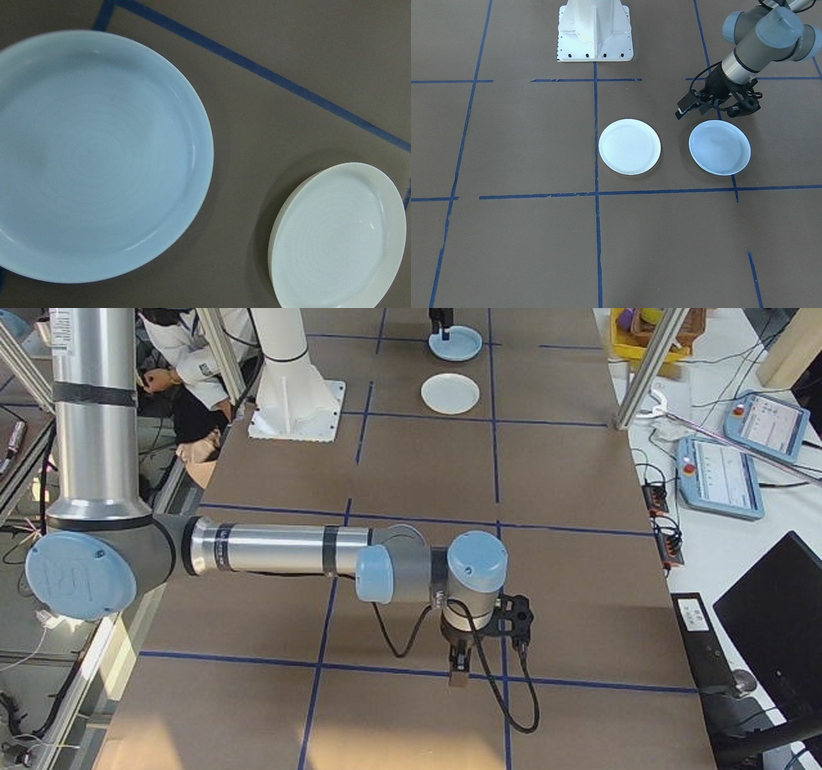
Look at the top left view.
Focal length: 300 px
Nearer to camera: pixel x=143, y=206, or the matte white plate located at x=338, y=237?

I'd say pixel x=143, y=206.

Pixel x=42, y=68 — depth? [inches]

8.1in, roughly.

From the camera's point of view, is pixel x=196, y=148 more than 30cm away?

No

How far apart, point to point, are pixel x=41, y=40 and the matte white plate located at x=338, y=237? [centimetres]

About 32.3cm.

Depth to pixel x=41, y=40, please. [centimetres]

Its depth is about 19.8cm.

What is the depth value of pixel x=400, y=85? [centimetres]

About 34.6cm from the camera.

